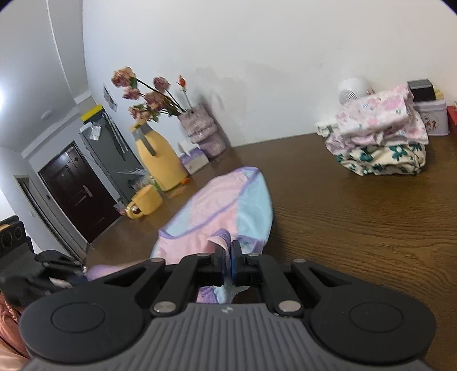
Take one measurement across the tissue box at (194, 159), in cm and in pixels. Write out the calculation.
Real span ≈ 9.8 cm
Opposite edges: (184, 166), (203, 153)
Apparent span = √((203 - 184)² + (166 - 153)²) = 23 px
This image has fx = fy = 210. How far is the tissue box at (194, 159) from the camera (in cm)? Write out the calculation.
Depth = focal length · real span / apparent span = 210 · 9.8 / 23 = 89.5 cm
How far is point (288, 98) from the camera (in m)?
0.564
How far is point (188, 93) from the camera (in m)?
0.925
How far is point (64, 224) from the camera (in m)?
3.274
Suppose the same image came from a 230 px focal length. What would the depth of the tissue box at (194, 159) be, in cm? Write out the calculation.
Depth = focal length · real span / apparent span = 230 · 9.8 / 23 = 98.0 cm
